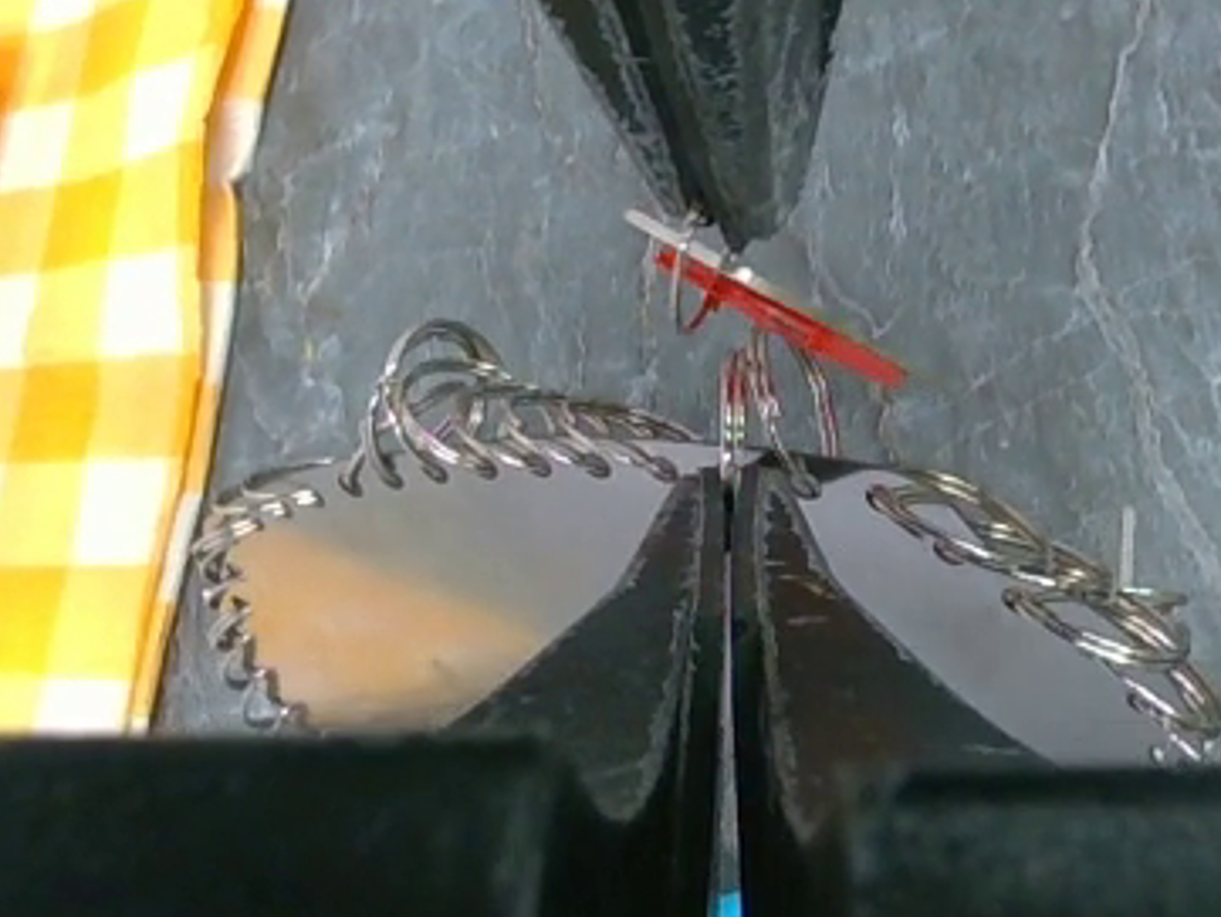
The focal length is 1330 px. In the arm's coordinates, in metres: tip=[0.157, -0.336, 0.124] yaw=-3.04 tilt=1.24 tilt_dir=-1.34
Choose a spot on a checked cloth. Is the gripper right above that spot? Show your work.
Checked cloth: at (55, 28)
Going straight down, the gripper lands at: (948, 622)
Gap right in the picture: about -0.237 m
Gap up in the picture: about 0.170 m
Picture right, in the arm's axes = (cos(yaw), sin(yaw)) = (cos(-3.04), sin(-3.04)) = (-0.995, -0.101)
Picture up, in the arm's axes = (-sin(yaw), cos(yaw)) = (0.101, -0.995)
Move = gap right * picture right + gap up * picture up = -0.237 * (-0.995, -0.101) + 0.170 * (0.101, -0.995) = (0.253, -0.145) m
Goal = tip + move = (0.157, -0.336) + (0.253, -0.145) = (0.410, -0.481) m
Distance to move = sqrt(0.253^2 + (-0.145)^2) = 0.292 m
Lined up (within 0.02 m)? 0.292 >= 0.02, so no
